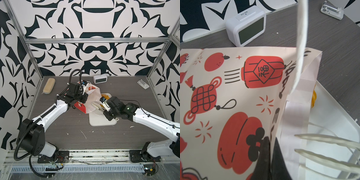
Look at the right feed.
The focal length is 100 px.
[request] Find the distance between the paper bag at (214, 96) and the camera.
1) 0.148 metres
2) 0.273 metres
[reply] 1
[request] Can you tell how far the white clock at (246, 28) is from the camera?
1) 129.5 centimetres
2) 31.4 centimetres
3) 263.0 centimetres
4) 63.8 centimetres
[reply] 2
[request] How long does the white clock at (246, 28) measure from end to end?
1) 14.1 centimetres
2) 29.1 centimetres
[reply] 1
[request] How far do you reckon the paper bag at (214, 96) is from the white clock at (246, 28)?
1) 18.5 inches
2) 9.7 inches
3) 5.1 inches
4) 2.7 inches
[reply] 2
